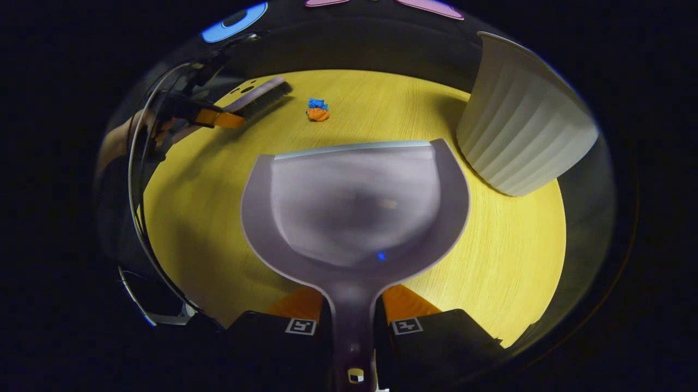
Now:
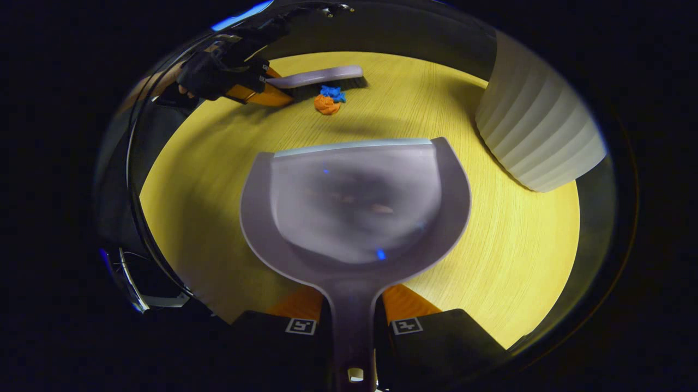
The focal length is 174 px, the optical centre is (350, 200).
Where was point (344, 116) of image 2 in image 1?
[338, 138]
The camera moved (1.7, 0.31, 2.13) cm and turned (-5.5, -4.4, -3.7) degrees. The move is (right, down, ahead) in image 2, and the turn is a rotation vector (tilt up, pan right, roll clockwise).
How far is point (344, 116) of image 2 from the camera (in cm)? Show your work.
In image 1: (338, 138)
Lens distortion: too large to triangulate
Estimated depth ≈ 21.3 cm
